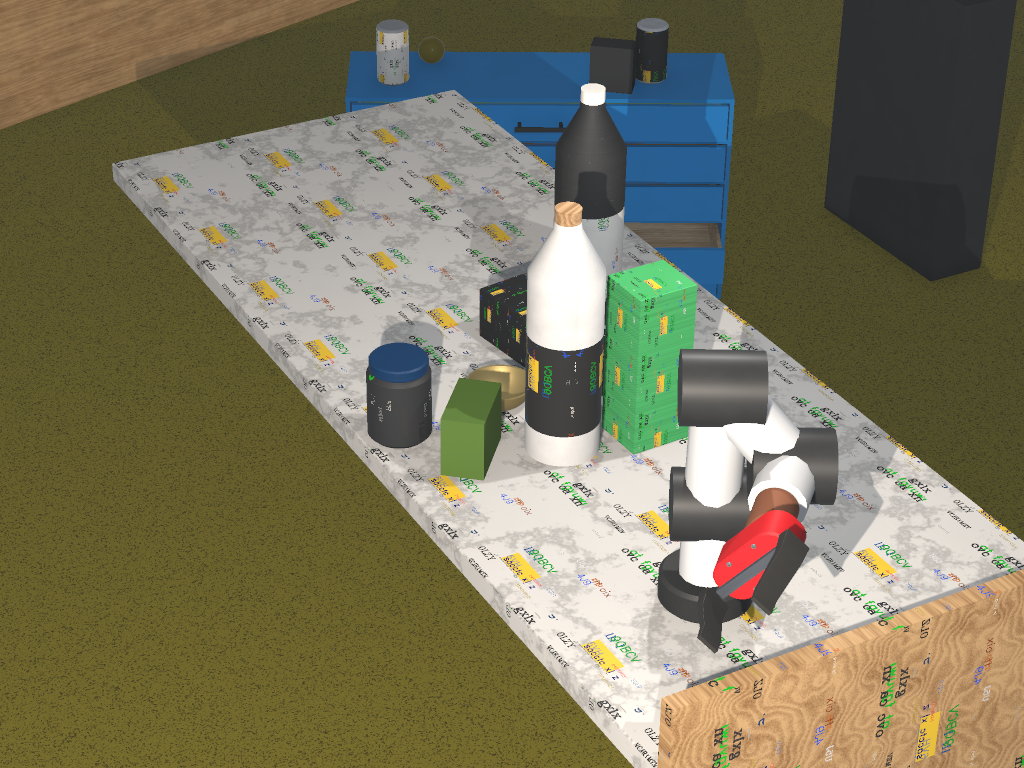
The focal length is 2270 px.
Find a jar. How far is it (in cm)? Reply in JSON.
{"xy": [399, 395], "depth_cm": 259.6}
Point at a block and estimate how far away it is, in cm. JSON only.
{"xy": [470, 429], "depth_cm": 255.5}
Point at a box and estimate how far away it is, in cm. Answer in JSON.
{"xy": [646, 353], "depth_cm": 257.0}
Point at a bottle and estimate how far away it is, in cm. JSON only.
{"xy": [564, 344], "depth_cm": 252.8}
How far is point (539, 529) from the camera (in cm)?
250.7
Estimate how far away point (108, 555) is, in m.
4.063
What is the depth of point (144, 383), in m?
4.561
